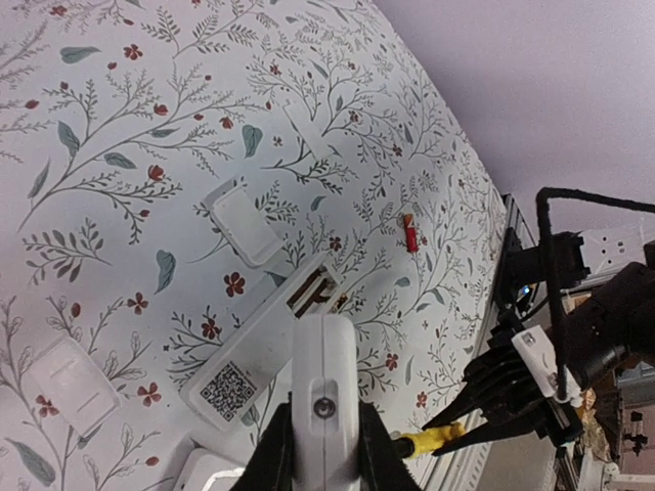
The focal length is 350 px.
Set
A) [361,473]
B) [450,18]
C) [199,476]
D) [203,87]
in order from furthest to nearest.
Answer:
[450,18] → [203,87] → [199,476] → [361,473]

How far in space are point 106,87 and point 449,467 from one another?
49.1 centimetres

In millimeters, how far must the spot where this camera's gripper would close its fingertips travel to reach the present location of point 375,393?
213

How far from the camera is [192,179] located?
0.23 meters

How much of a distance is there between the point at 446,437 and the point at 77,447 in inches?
9.38

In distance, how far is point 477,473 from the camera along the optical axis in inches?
13.87

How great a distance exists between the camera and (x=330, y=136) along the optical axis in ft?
1.12

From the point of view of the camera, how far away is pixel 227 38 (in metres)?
0.29

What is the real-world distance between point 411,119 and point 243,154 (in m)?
0.30

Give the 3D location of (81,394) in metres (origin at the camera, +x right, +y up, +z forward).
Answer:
(-0.134, -0.085, 0.148)

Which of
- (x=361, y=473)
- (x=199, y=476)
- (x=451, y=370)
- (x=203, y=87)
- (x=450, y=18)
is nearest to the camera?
(x=361, y=473)

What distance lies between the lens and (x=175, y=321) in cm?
19.8

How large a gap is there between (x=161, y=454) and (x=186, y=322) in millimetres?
85

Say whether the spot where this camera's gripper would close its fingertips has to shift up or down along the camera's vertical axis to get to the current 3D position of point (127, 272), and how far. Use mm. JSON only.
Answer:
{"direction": "up", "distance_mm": 33}

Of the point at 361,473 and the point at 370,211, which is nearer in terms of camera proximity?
the point at 361,473

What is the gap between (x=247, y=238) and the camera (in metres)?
0.25

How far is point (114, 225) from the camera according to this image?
0.19m

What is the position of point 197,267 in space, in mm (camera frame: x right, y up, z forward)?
(-83, -18, 218)

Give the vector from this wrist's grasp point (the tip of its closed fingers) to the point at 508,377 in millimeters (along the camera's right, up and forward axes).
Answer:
(81, -9, 39)

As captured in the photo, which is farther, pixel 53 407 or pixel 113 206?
pixel 113 206

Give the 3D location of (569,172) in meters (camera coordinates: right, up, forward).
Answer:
(0.511, 0.142, 0.596)

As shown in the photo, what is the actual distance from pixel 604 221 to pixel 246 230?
0.79m

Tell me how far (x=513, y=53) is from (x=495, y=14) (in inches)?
3.08

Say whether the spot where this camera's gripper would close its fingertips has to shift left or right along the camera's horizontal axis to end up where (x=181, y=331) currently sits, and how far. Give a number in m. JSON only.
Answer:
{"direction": "left", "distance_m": 0.088}

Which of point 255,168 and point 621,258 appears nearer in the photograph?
point 255,168

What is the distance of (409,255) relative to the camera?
0.37 metres

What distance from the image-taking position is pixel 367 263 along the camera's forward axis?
32.4 cm
